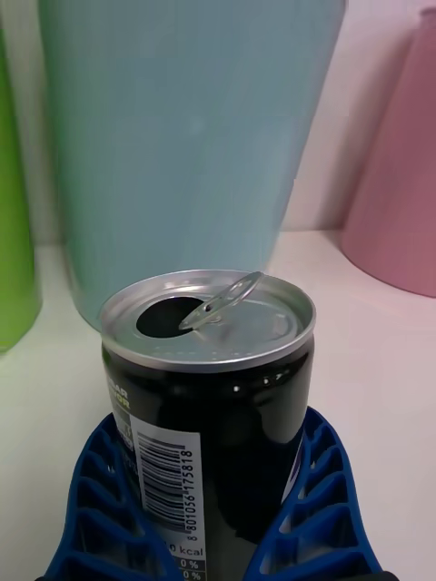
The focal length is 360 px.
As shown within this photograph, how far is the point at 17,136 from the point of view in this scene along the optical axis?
19.7 centimetres

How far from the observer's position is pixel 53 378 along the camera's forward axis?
0.215 meters

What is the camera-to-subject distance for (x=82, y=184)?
0.619 ft

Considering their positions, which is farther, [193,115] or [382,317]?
[382,317]

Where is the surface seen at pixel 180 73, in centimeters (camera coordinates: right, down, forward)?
(-1.5, -8.9, 14.4)

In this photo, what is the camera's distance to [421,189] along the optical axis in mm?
311

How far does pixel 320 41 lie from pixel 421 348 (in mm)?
236

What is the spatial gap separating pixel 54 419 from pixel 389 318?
27.4 centimetres

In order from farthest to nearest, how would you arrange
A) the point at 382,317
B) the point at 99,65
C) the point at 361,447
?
the point at 382,317 → the point at 361,447 → the point at 99,65

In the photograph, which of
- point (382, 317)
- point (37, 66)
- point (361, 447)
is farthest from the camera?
point (382, 317)

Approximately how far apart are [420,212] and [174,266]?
9.58 inches

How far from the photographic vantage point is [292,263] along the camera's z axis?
0.370 m

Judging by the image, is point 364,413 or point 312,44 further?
point 364,413

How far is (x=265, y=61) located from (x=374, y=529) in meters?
0.217

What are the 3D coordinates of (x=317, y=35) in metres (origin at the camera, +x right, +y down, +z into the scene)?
(0.043, -0.111, 0.152)

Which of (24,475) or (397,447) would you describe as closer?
(24,475)

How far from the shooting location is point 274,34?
141mm

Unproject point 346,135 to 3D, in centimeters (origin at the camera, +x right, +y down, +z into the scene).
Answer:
(13.8, -16.6, 37.6)

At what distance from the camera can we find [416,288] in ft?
1.149

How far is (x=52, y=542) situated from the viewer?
0.146 metres

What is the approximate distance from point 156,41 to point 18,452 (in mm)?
195

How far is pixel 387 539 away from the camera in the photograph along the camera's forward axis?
0.165 m

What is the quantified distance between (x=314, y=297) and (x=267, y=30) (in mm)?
227
